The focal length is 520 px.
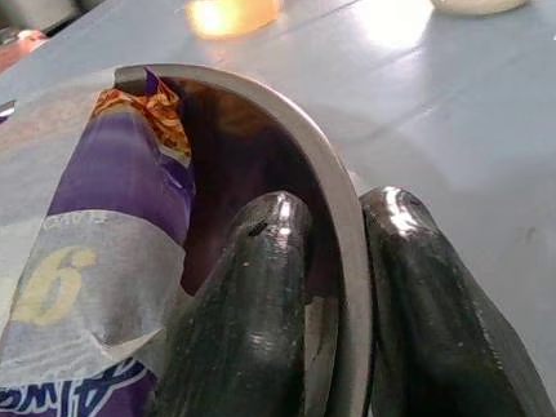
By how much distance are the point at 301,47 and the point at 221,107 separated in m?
0.136

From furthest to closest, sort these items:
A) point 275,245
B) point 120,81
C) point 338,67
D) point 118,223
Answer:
1. point 338,67
2. point 120,81
3. point 118,223
4. point 275,245

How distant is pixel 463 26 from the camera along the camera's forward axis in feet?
0.764

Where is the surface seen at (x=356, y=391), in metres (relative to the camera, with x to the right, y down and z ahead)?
(0.011, 0.025, 0.072)

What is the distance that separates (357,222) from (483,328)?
29 mm

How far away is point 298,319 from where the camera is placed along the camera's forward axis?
65 millimetres

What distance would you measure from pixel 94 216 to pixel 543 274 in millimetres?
104

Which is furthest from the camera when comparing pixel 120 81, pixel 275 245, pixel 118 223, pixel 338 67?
pixel 338 67

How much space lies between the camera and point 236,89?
0.135m

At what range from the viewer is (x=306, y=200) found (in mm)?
109

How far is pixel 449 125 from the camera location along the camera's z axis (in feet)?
0.589

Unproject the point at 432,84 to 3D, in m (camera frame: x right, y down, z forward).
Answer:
(0.061, -0.049, 0.203)

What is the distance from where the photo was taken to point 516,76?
0.632ft

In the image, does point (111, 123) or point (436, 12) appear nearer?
point (111, 123)

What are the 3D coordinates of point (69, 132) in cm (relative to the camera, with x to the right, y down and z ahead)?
(-5.4, -2.0, 13.6)

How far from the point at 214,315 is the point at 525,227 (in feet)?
0.338

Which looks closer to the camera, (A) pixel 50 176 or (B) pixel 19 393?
(B) pixel 19 393

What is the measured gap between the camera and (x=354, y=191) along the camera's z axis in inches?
3.58

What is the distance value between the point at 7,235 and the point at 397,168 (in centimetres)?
11.4

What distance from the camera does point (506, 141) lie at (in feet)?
0.543

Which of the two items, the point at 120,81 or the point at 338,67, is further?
the point at 338,67

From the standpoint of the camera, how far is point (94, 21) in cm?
38.1
